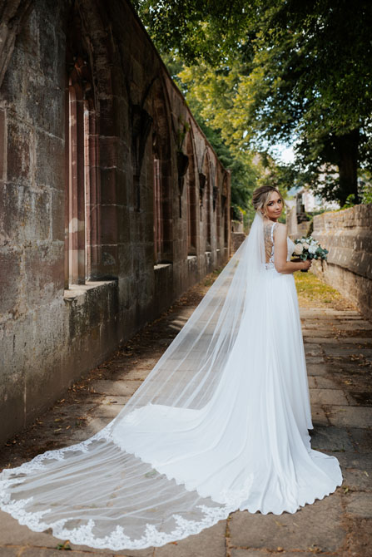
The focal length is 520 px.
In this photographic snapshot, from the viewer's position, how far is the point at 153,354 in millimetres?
6531

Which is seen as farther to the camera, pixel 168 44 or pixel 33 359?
pixel 168 44

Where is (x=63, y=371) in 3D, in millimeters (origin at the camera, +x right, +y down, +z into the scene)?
(-1135, 861, 4859)

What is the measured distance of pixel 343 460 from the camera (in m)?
3.46

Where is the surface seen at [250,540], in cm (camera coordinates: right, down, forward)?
(31, 127, 253)

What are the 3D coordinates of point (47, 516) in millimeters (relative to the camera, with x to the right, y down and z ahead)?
(-712, 1230, 2701)

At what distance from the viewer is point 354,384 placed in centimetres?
530

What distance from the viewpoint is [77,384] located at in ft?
17.0

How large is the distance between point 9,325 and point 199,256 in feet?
39.6

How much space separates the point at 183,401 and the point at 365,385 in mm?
2075

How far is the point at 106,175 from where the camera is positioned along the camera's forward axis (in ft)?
21.7

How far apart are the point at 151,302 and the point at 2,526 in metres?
6.13

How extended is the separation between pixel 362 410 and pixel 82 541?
2848mm

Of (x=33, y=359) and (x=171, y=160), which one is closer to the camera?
(x=33, y=359)

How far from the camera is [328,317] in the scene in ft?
30.8

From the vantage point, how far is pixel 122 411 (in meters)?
4.05

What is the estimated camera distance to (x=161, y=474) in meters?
3.23

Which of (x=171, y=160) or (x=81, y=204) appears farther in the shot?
(x=171, y=160)

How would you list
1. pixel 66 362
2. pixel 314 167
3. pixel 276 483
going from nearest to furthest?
pixel 276 483
pixel 66 362
pixel 314 167

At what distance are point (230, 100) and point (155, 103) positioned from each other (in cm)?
1262

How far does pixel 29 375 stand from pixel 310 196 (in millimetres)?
69900

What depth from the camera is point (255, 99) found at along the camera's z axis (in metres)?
18.7

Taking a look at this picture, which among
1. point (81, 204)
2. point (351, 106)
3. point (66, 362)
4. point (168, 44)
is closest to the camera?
point (66, 362)
